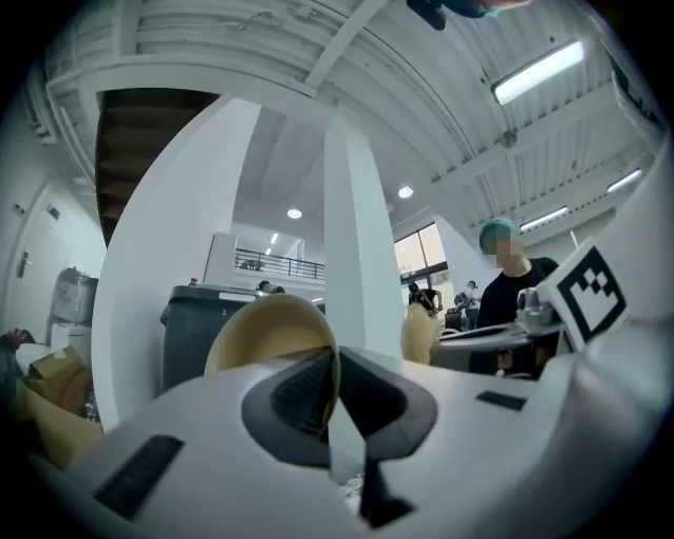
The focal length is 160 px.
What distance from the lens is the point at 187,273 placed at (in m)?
0.875

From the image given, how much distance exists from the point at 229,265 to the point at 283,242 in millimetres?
4234

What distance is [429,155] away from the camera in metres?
1.412

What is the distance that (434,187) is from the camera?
1.766 m

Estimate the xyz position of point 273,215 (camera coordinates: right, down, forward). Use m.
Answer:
(-1.995, -1.705, 4.634)

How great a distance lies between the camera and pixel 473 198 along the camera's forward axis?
6.312 feet

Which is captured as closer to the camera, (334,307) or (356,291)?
(356,291)

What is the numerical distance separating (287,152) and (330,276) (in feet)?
11.367

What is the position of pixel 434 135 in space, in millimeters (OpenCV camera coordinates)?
(988, -1345, 1174)

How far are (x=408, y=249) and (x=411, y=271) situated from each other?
0.793 metres

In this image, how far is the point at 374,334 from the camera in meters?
0.437

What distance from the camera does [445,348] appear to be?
11.5 cm

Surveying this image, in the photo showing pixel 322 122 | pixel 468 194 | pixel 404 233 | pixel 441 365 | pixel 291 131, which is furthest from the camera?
pixel 404 233

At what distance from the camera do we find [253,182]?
3.424 metres

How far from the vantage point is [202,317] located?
1.464 ft

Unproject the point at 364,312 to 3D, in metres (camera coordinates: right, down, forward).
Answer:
(0.080, 0.122, 0.443)

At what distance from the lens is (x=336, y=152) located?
786 mm

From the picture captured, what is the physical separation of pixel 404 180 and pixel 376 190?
1.242m

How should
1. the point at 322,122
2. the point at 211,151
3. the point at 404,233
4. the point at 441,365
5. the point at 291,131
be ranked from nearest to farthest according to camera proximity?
the point at 441,365 → the point at 211,151 → the point at 322,122 → the point at 291,131 → the point at 404,233

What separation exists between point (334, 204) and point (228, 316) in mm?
639

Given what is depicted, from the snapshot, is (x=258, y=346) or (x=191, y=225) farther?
(x=191, y=225)

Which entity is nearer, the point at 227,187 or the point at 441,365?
the point at 441,365

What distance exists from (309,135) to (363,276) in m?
3.367
